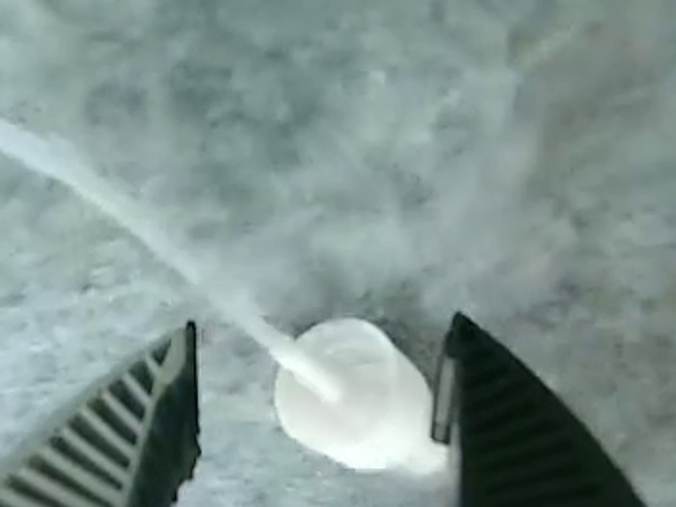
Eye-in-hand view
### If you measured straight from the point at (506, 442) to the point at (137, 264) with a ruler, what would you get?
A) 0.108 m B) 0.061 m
B

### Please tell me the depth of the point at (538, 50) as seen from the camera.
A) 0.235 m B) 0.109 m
B

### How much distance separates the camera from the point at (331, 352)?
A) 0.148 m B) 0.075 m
A

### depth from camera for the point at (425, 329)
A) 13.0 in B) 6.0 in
B

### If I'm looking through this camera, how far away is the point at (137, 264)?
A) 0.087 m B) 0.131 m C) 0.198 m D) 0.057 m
B

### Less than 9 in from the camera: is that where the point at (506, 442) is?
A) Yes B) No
A

